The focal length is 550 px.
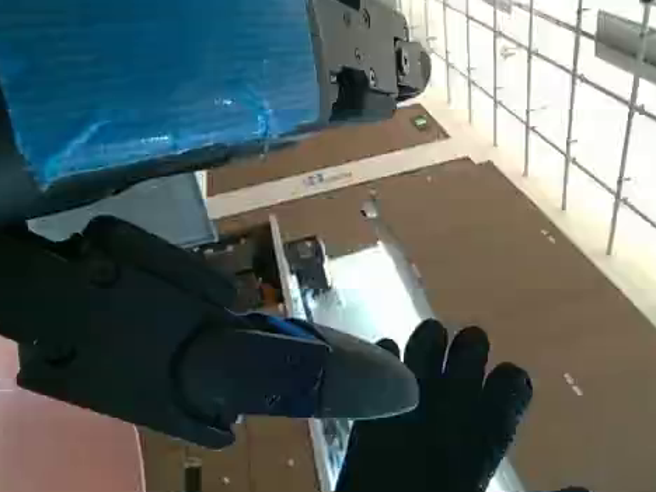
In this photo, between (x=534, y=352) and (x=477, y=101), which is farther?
(x=477, y=101)

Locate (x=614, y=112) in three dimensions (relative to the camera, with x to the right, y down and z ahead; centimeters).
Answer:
(176.6, -82.1, 334.6)

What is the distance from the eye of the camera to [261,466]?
2373mm

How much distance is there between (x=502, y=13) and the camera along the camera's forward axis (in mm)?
4173

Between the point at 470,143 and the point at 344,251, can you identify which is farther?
the point at 470,143

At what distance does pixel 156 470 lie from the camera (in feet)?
7.34

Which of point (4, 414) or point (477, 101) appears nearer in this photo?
point (4, 414)

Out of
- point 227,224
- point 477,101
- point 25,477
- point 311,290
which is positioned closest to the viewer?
point 25,477

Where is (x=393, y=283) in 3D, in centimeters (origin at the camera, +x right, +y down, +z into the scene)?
(39.2, 22.8, 331.0)

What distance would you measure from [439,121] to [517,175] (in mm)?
1111

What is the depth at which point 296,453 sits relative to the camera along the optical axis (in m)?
2.40

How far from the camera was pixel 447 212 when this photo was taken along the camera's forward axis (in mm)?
3667

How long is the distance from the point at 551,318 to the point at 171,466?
1945 millimetres

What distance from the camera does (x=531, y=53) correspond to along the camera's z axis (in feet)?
12.85

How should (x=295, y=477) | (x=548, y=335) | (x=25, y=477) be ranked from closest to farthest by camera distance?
(x=25, y=477)
(x=295, y=477)
(x=548, y=335)

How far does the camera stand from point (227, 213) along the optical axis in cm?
417.6

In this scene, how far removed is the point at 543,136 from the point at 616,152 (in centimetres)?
64.6

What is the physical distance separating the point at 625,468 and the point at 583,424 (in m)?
0.23

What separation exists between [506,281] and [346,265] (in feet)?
3.22

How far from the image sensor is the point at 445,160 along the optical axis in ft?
14.04

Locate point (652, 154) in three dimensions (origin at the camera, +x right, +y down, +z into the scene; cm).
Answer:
(187.1, -52.5, 312.4)

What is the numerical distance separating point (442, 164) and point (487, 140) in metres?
0.56

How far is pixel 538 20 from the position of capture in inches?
149.99
